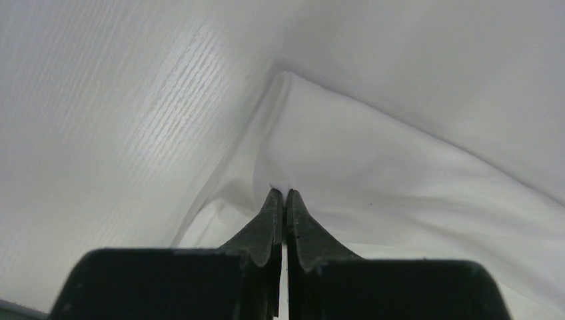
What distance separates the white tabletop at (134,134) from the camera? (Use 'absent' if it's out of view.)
About 17.6 cm.
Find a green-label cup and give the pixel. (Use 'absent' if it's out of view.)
absent
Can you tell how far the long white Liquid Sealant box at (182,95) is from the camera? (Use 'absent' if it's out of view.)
absent
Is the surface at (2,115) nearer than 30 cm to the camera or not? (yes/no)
yes
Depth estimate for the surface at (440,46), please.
It's roughly 18.3 cm from the lens.
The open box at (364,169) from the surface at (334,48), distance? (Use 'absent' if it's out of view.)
absent
